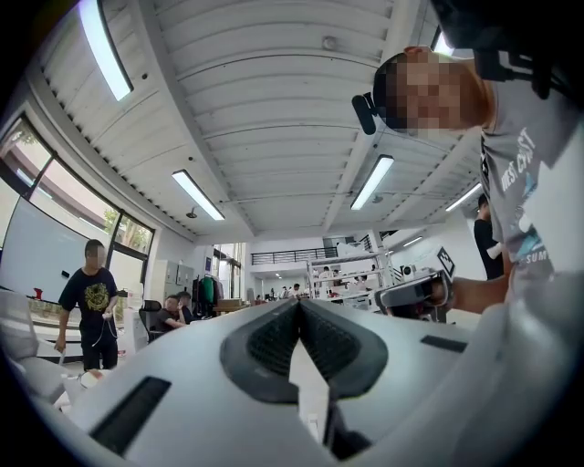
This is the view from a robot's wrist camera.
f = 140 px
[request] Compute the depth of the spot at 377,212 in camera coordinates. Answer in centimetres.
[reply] 338.6
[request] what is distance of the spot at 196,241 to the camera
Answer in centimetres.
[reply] 359.7
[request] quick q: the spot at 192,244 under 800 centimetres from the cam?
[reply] yes
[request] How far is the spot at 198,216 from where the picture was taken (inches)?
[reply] 109.3
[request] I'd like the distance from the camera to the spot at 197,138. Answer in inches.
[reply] 45.0
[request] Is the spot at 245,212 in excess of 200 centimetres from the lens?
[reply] yes
